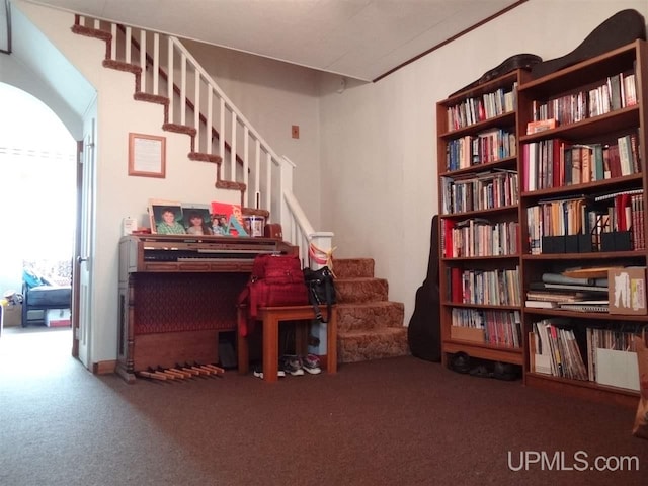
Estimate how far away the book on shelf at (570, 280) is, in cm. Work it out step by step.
Edges: (541, 278), (592, 281)
True span ≈ 28.7 cm
Span in pixels = √((592 - 541)² + (281 - 278)²) = 51 px
Focal length ≈ 500 px
Depth = focal length · true span / span in pixels = 500 · 28.7 / 51 = 281.4 cm
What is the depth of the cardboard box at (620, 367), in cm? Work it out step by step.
Edges: (595, 369), (638, 369)
True span ≈ 22.1 cm
Span in pixels = 638 - 595 = 43 px
Depth = focal length · true span / span in pixels = 500 · 22.1 / 43 = 257.0 cm
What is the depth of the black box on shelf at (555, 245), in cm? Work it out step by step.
Edges: (541, 244), (564, 244)
True span ≈ 13.1 cm
Span in pixels = 564 - 541 = 23 px
Depth = focal length · true span / span in pixels = 500 · 13.1 / 23 = 284.8 cm
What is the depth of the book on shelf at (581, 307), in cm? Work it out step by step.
Edges: (559, 306), (608, 306)
True span ≈ 26.4 cm
Span in pixels = 608 - 559 = 49 px
Depth = focal length · true span / span in pixels = 500 · 26.4 / 49 = 269.4 cm
